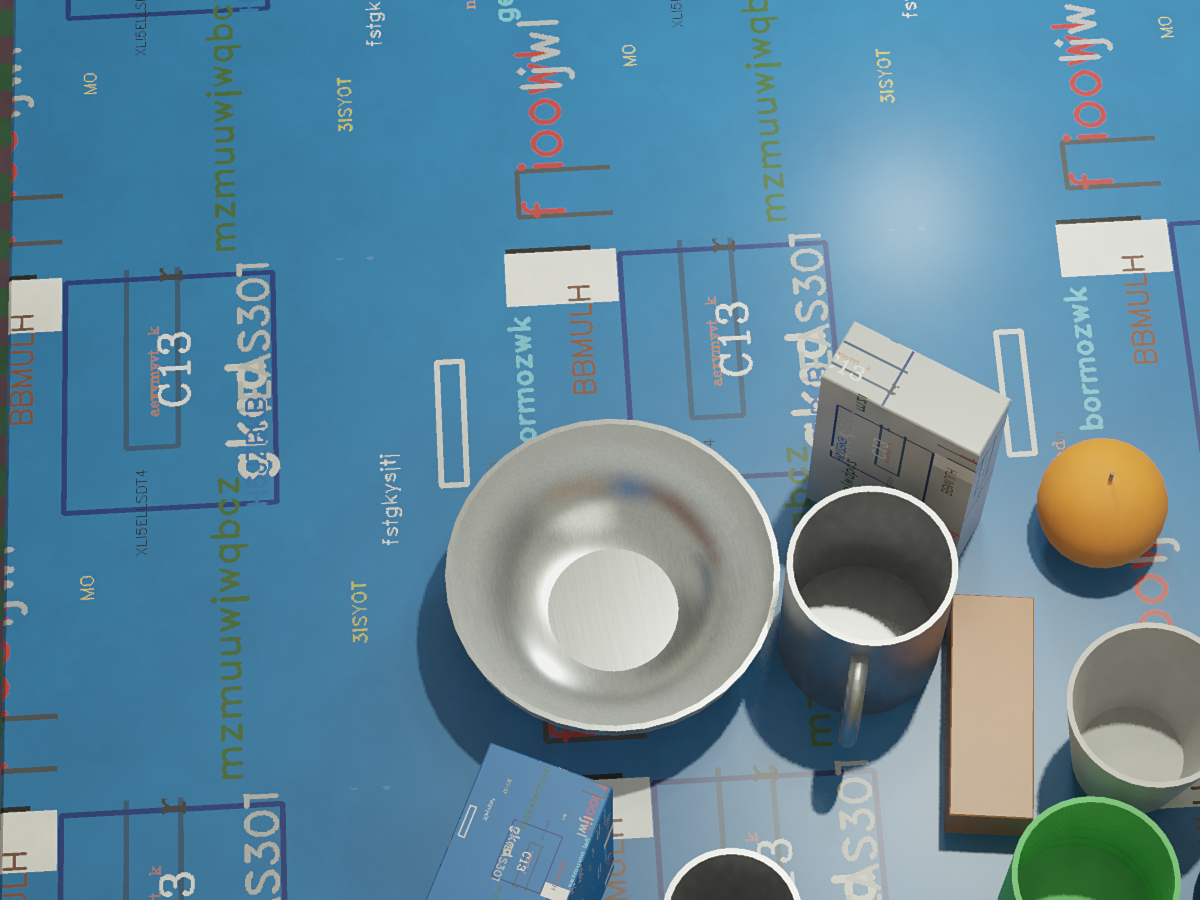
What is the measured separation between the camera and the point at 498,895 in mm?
1661

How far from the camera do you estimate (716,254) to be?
6.454ft

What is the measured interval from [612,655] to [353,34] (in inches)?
17.04

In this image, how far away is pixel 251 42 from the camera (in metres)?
2.027

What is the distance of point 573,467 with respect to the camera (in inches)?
73.97

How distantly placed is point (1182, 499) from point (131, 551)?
601 millimetres

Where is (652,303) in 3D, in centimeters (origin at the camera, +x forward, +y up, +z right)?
(195.5, 8.6, 3.1)

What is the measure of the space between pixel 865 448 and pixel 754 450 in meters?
0.128

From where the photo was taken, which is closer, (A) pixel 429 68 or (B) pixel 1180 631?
(B) pixel 1180 631

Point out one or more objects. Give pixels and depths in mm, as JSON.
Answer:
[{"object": "mug", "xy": [865, 592], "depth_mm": 1878}, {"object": "cup", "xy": [1136, 715], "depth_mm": 1848}]

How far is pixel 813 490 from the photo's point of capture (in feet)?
6.202

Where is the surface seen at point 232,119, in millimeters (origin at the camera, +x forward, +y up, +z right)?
(2006, 199, -221)

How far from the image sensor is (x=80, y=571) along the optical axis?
6.204ft

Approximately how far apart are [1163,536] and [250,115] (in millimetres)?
598

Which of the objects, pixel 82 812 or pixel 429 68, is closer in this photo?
pixel 82 812

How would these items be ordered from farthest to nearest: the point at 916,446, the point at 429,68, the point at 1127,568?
the point at 429,68 > the point at 1127,568 > the point at 916,446

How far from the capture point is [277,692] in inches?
73.28

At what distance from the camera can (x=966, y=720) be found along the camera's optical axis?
181.6 centimetres
